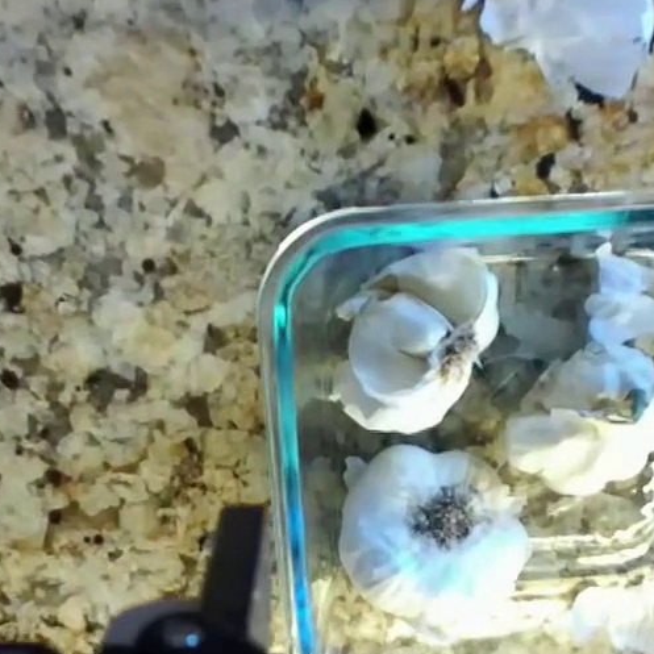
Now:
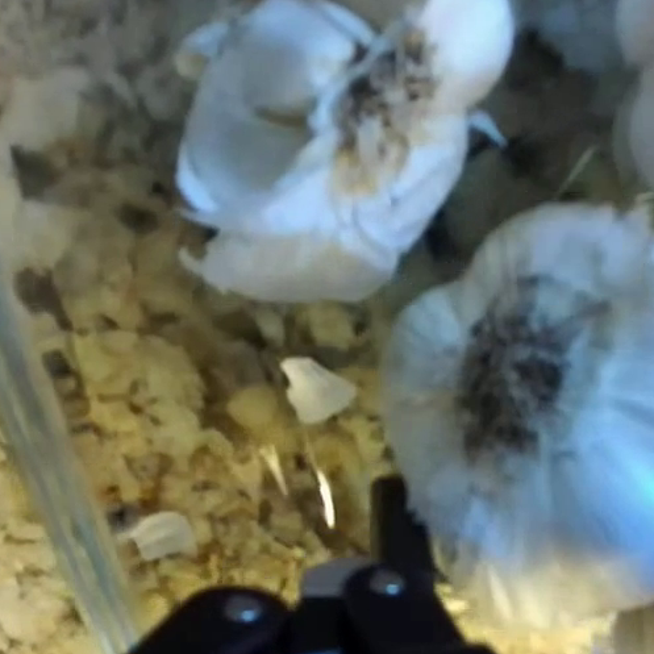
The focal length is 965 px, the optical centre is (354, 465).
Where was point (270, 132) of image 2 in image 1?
[405, 360]
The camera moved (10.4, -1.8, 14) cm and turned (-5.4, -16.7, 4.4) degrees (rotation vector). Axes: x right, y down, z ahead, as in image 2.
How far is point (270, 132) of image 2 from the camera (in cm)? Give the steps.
In image 1: (405, 360)
Lens distortion: small
Without the rotation = (405, 360) rotated by (5.4, 16.7, -4.4) degrees = (690, 242)
Shift in x = 690 − 270 = 420 px
Pixels from centre = 690 − 354 = 336 px
Depth = (focal length × move right − pixels from centre × move ahead) ÷ shift = (965 × 10.4 − 336 × 14) ÷ 420 = (10036 − 4704) ÷ 420 = 5332 ÷ 420 = 12.7 cm
